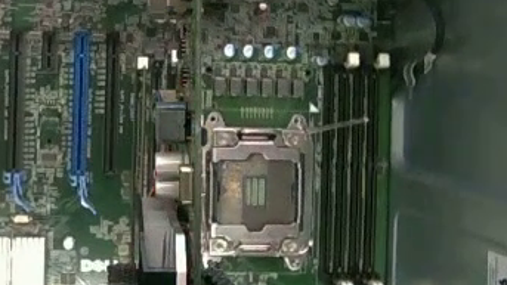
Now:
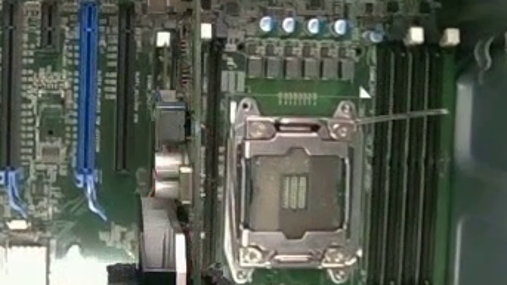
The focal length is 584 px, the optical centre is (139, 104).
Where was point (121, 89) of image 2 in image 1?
[109, 104]
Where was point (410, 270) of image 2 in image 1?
[354, 258]
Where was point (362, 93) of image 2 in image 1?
[312, 108]
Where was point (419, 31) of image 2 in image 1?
[355, 56]
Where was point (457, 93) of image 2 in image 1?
[392, 108]
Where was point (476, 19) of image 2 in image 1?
[405, 46]
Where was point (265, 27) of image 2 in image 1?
[228, 53]
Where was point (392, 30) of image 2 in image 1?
[335, 55]
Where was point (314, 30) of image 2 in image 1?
[269, 55]
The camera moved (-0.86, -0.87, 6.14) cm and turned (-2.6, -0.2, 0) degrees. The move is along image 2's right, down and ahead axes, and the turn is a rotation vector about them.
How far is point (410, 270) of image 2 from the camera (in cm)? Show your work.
In image 1: (354, 258)
Lens distortion: small
Without the rotation = (354, 258) rotated by (2.6, 0.2, 0) degrees = (354, 230)
Shift in x = 354 - 410 = -56 px
Pixels from centre = 354 - 139 = 215 px
Depth = (focal length × move right - pixels from centre × move ahead) / shift = (584 × (-0.86) - 215 × 6.14) / (-56) = (-502.24 - 1320.1) / (-56) = -1822.34 / (-56) = 32.5 cm
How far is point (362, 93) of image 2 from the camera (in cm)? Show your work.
In image 1: (312, 108)
Lens distortion: small
Without the rotation = (312, 108) rotated by (2.6, 0.2, 0) degrees = (314, 81)
Shift in x = 314 - 362 = -48 px
Pixels from centre = 314 - 139 = 175 px
Depth = (focal length × move right - pixels from centre × move ahead) / shift = (584 × (-0.86) - 175 × 6.14) / (-48) = (-502.24 - 1074.5) / (-48) = -1576.74 / (-48) = 32.8 cm
